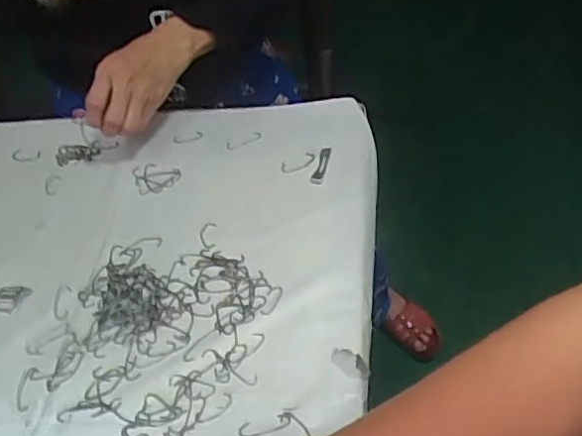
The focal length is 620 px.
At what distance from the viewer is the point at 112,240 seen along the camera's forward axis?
629mm

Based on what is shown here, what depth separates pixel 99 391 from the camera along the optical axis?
505 mm

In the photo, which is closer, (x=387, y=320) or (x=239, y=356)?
(x=239, y=356)

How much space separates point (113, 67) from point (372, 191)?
11.17 inches

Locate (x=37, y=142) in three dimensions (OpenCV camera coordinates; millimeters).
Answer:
(-295, -87, 748)

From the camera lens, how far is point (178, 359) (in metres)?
0.52

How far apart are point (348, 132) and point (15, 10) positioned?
445mm

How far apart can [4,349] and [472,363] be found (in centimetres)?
40.7

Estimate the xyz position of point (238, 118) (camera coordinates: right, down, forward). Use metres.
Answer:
(-0.060, -0.114, 0.729)

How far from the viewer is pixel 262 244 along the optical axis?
596mm

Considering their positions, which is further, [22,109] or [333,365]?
[22,109]

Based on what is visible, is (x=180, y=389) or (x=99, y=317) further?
(x=99, y=317)

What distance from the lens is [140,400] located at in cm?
49.5

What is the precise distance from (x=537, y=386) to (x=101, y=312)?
0.38 meters

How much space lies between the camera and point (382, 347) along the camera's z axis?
1.38 meters

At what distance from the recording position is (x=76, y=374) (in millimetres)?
522

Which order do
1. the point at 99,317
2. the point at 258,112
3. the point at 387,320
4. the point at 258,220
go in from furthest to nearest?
1. the point at 387,320
2. the point at 258,112
3. the point at 258,220
4. the point at 99,317

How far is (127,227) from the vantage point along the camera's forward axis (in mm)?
640

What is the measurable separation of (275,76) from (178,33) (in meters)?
0.32

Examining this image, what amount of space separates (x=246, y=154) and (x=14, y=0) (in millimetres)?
353

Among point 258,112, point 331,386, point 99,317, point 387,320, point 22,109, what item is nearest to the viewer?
point 331,386

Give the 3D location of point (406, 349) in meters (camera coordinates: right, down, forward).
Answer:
(0.270, 0.308, 1.418)

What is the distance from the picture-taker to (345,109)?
0.73 meters
